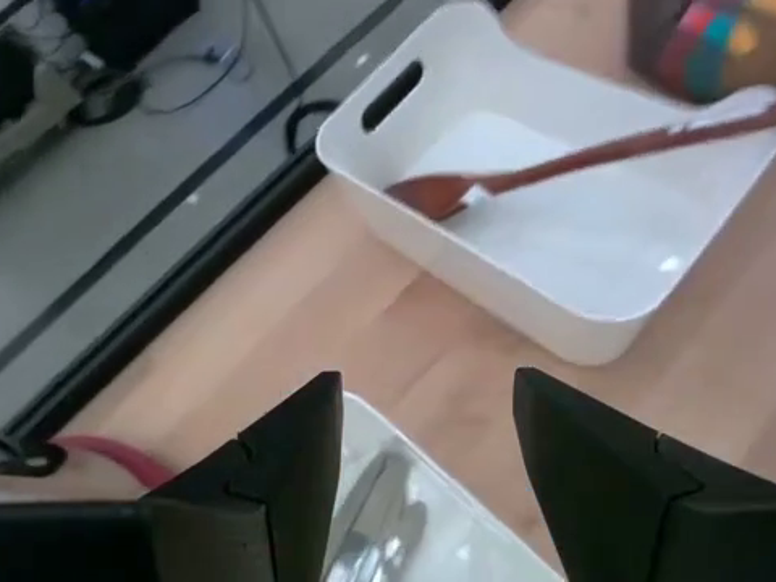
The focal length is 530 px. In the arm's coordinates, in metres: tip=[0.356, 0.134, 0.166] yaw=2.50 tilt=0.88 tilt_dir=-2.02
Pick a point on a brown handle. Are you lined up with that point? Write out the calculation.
Brown handle: at (658, 139)
Spot straight below the gripper: (473, 493)
Offset right in the image ≈ 0.102 m
Offset up in the image ≈ 0.144 m
Image right, in the arm's axes = (cos(yaw), sin(yaw)) = (cos(2.50), sin(2.50)) = (-0.801, 0.598)
Image up, in the arm's axes = (-sin(yaw), cos(yaw)) = (-0.598, -0.801)
Move = offset right * image right + offset up * image up = 0.102 * (-0.801, 0.598) + 0.144 * (-0.598, -0.801) = (-0.168, -0.054) m
New position = tip + move = (0.356, 0.134) + (-0.168, -0.054) = (0.188, 0.080) m
Distance to move = sqrt((-0.168)^2 + (-0.054)^2) = 0.176 m
Lined up (within 0.02 m)? 0.176 >= 0.02, so no
